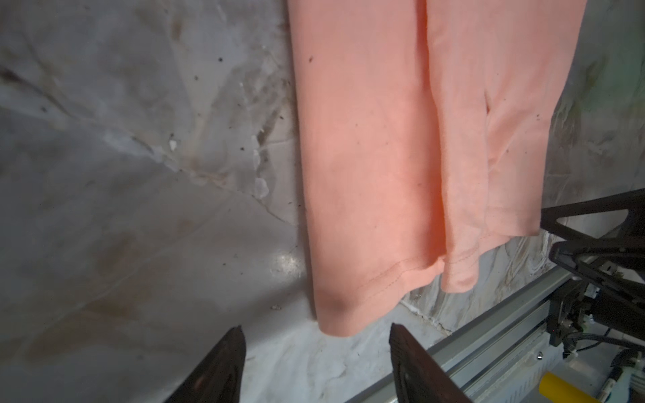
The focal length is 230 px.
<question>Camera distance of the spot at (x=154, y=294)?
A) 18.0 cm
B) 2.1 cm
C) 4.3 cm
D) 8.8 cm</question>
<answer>D</answer>
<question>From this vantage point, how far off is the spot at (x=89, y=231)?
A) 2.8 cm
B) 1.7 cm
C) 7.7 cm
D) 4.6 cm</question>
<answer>C</answer>
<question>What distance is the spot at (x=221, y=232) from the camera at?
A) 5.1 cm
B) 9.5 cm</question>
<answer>B</answer>
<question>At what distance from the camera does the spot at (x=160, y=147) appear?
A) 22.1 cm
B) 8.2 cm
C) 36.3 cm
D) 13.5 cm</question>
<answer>B</answer>
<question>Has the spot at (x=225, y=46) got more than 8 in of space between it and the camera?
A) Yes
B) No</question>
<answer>B</answer>
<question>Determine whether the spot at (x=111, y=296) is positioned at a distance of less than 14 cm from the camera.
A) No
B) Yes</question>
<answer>B</answer>
